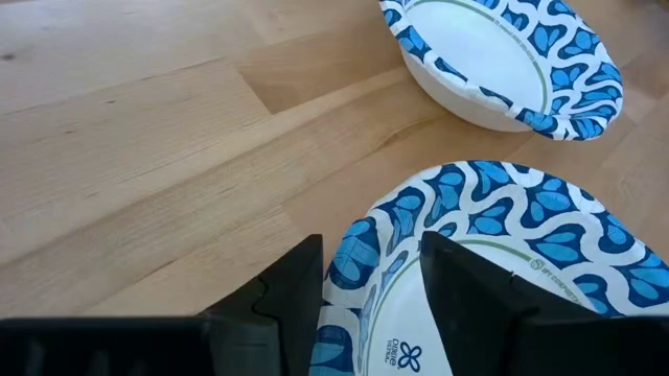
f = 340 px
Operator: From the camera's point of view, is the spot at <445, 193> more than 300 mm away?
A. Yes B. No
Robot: B
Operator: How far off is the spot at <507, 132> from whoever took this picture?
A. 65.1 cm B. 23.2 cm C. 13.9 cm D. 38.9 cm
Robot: B
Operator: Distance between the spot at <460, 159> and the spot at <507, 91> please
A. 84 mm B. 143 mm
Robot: A
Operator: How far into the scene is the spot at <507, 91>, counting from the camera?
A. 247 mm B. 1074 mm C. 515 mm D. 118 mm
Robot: A
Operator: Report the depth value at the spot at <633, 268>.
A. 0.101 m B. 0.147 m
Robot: B
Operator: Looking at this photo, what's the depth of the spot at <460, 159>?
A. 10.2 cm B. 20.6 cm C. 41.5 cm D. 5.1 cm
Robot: B
